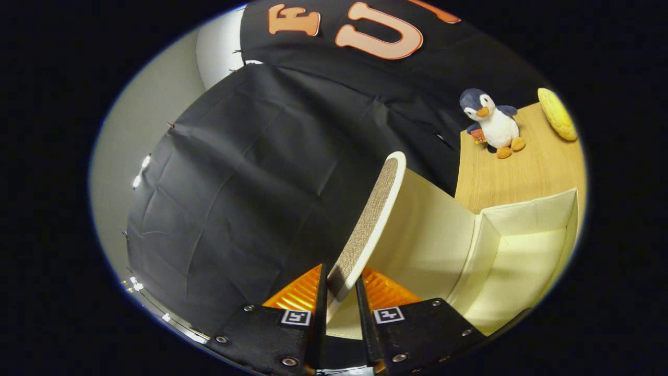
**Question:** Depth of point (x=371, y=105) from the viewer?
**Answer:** Estimated at 74.0 centimeters.

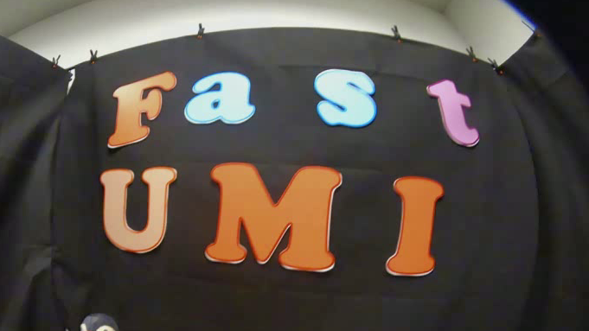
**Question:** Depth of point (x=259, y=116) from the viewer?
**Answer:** Estimated at 90.0 centimeters.

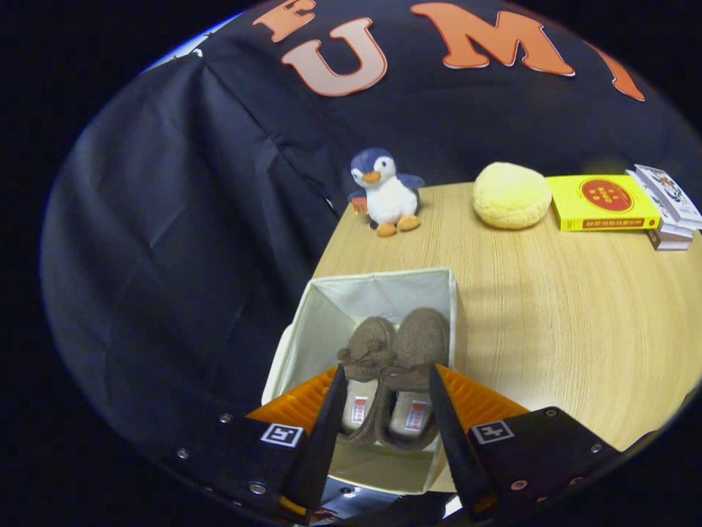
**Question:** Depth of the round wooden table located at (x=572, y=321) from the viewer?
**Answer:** Estimated at 24.2 centimeters.

